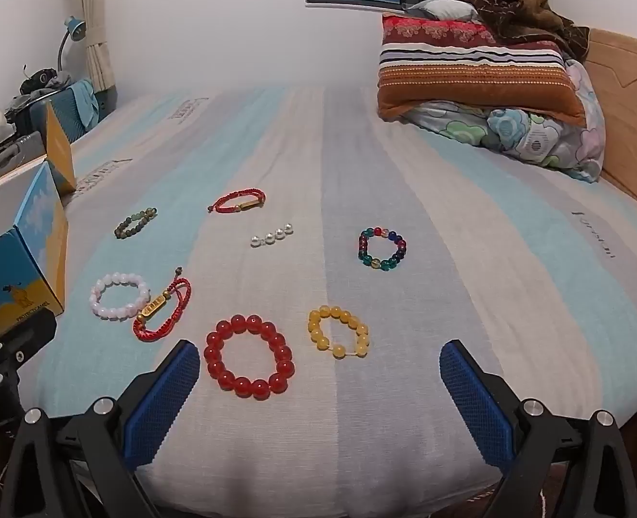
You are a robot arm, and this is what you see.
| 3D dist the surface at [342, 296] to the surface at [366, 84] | 119.3 cm |
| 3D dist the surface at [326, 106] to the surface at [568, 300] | 92.1 cm |
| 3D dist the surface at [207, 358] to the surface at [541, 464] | 22.5 cm |
